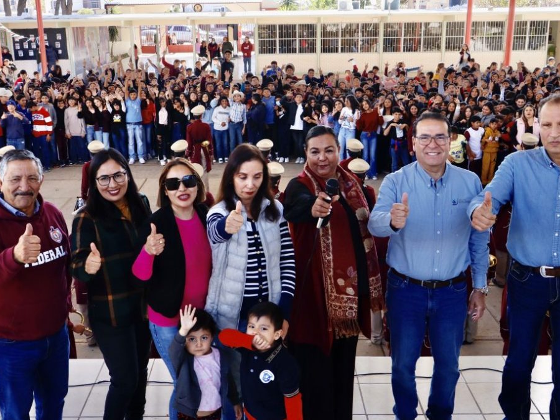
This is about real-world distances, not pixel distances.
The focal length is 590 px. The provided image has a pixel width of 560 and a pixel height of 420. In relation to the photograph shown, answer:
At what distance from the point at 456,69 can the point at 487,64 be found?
4947 mm

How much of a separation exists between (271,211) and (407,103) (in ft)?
30.4

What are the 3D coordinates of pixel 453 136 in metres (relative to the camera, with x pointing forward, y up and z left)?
(9.19, 1.15, -2.73)

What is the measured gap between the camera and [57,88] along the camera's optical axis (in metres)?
14.2

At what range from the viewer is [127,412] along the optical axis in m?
3.24

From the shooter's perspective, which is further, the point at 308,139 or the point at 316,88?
the point at 316,88

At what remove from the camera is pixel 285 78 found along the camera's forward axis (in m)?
16.4

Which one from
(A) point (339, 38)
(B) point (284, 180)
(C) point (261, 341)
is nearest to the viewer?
(C) point (261, 341)

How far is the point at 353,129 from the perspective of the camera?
428 inches

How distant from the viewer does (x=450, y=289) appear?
2.86 m

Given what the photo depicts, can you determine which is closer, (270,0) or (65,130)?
(65,130)

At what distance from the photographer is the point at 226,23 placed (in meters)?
19.7

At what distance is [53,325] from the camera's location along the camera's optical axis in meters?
2.84

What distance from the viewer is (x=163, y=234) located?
2756mm

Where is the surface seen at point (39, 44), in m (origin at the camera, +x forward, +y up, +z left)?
(18.65, 5.26, 7.65)

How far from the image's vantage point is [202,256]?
9.26ft

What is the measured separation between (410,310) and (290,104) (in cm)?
936

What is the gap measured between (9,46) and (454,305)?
69.9ft

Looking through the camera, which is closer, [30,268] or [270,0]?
[30,268]

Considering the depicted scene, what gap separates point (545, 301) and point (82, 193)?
4.20m

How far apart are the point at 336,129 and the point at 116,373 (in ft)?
29.8

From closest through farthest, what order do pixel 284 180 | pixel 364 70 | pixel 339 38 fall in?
pixel 284 180, pixel 364 70, pixel 339 38

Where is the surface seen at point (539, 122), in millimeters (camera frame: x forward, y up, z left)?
(2907, 435, -1289)
